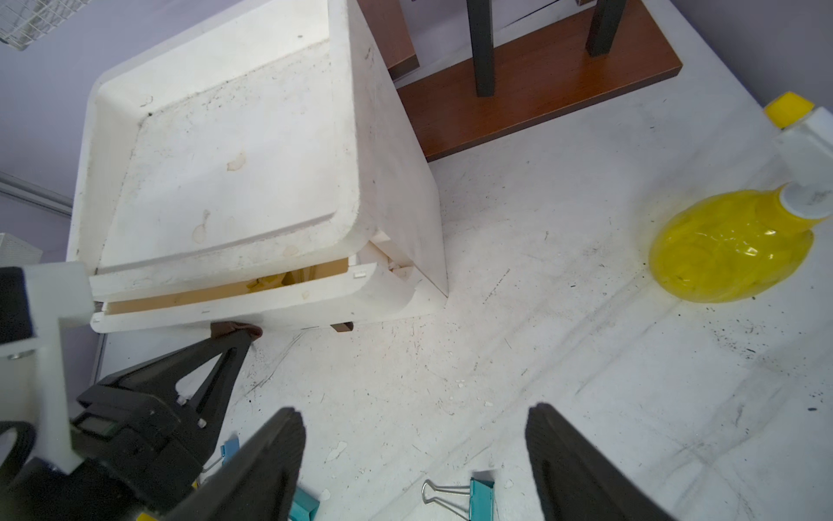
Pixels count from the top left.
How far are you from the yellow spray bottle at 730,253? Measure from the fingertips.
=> 30.3 cm.
